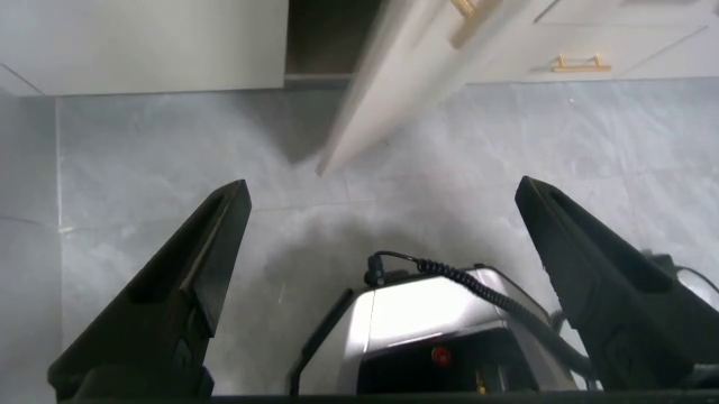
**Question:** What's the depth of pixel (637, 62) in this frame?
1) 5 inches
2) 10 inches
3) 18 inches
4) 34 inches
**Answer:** 4

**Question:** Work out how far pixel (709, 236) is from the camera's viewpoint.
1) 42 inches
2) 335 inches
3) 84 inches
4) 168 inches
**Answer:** 1

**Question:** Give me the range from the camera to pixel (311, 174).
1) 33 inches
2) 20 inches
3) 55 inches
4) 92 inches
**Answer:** 1

